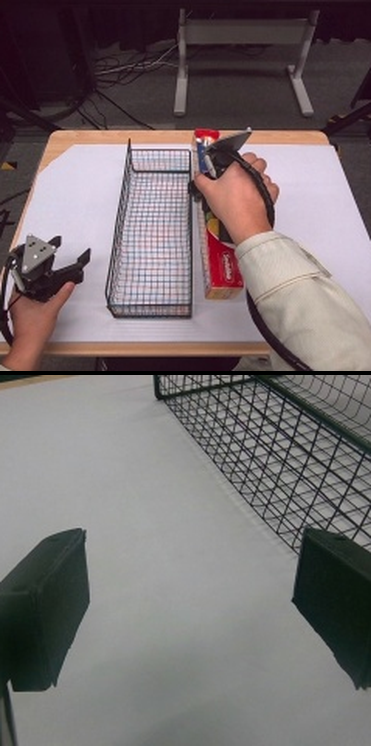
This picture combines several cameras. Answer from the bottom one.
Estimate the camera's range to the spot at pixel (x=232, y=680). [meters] 0.149 m
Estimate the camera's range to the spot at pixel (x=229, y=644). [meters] 0.160 m
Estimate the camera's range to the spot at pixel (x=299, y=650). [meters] 0.159 m
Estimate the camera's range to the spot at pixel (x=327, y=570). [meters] 0.093 m
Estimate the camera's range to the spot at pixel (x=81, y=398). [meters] 0.343 m
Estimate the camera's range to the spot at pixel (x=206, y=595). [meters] 0.179 m
